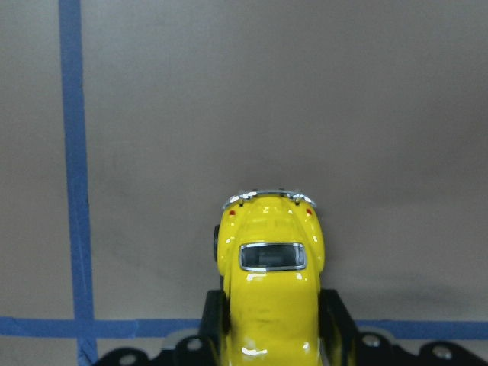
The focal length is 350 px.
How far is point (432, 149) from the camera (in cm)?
16.8
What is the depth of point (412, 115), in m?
0.166
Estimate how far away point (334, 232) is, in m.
0.174
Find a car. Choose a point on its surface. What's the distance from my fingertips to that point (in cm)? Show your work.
Where the fingertips would meet: at (271, 310), depth ≈ 16.0 cm
Car: at (268, 238), depth ≈ 14.2 cm
Forward = object depth - fingertip depth = 14.2 - 16.0 = -1.8 cm
Right of the fingertips ≈ -0.2 cm
Down from the fingertips ≈ -3.6 cm
Total distance = sqrt(forward^2 + right^2 + down^2) = sqrt((-1.8)^2 + (-0.2)^2 + (-3.6)^2) = 4.0 cm
